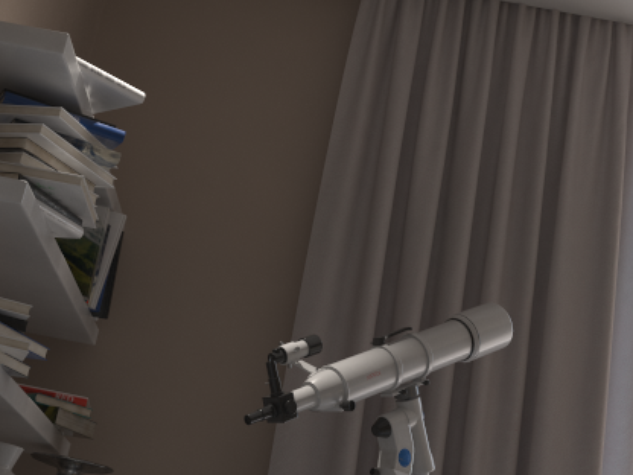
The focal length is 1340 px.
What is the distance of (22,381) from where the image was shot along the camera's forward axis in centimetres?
386

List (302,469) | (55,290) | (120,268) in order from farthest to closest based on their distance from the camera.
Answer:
(120,268), (302,469), (55,290)

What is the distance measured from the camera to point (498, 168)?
13.0 feet

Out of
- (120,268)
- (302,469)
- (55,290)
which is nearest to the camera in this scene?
(55,290)

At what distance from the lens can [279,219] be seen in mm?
4029

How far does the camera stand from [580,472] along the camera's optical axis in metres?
3.67

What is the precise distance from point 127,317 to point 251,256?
40 cm

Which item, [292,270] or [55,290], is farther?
[292,270]

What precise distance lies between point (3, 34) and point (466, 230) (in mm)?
1623

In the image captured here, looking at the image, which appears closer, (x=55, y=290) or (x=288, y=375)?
(x=55, y=290)

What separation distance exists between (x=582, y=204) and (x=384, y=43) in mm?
781

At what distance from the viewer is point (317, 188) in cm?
406

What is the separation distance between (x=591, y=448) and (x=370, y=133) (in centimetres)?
111

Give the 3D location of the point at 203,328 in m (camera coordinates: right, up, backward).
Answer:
(-0.33, -0.26, -3.93)

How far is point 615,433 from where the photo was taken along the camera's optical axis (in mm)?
3765

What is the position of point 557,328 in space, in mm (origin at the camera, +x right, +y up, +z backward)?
(673, -249, -3788)

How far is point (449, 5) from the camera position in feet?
13.7

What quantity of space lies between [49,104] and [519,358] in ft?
5.10

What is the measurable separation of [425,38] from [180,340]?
120 cm

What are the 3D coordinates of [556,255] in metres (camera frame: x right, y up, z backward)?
(0.69, -0.05, -3.87)

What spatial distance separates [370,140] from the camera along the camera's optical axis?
4.05 metres

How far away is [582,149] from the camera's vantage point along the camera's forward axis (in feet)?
13.2

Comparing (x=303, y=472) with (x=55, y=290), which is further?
(x=303, y=472)
